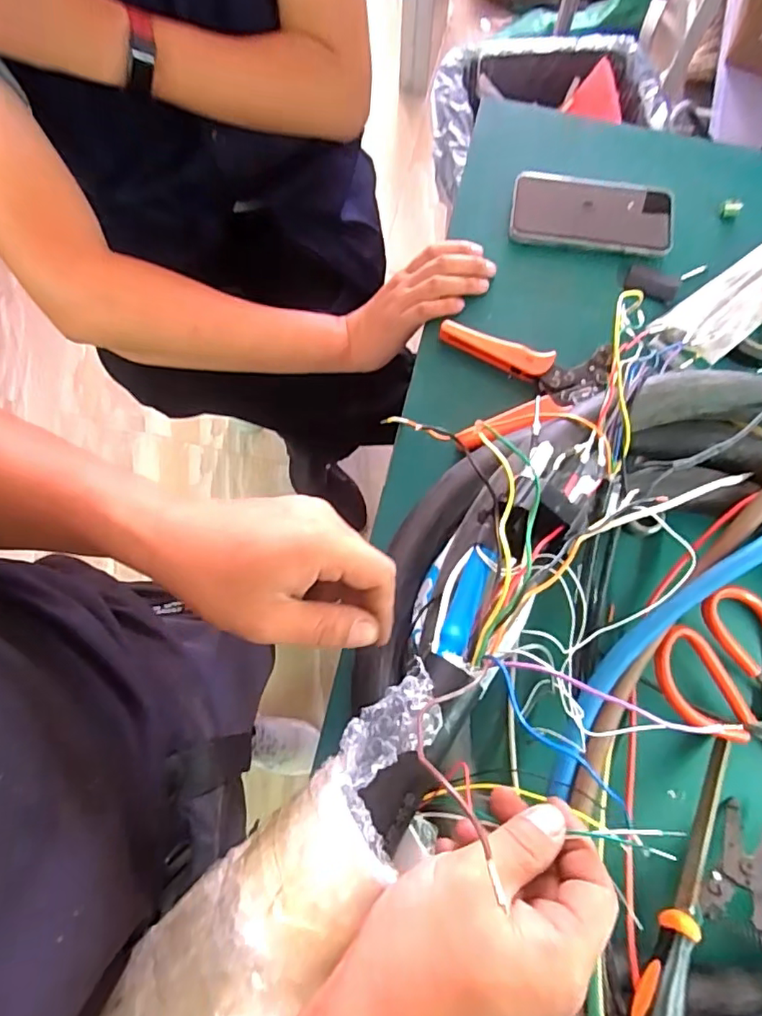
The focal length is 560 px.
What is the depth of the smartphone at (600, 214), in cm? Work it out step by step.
Edge pixels: (511, 205), (673, 223)
Actual size across the view ≈ 16.8 cm
Apparent size = √((673 - 511)² + (223 - 205)²) = 163 px
Distance from the camera = focal length × actual size / apparent size = 560 × 16.8 / 163 = 57.7 cm
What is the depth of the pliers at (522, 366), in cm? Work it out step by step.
Edge pixels: (449, 346), (609, 346)
Actual size across the view ≈ 15.0 cm
Apparent size = 609 - 449 = 160 px
Distance from the camera = focal length × actual size / apparent size = 560 × 15.0 / 160 = 52.5 cm
